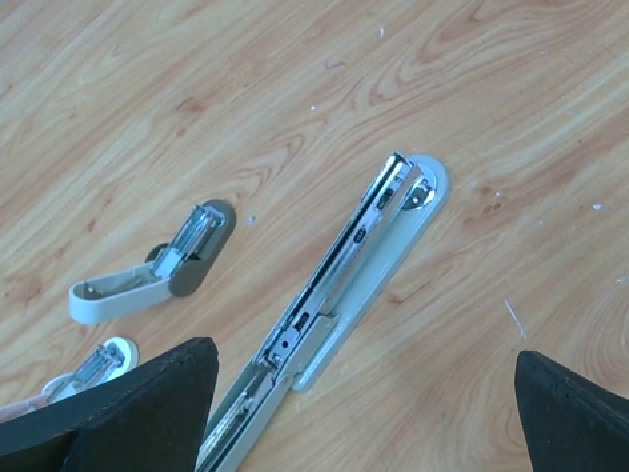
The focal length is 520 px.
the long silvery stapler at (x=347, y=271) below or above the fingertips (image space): above
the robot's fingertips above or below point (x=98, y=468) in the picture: above
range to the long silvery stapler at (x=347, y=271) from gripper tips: 136mm
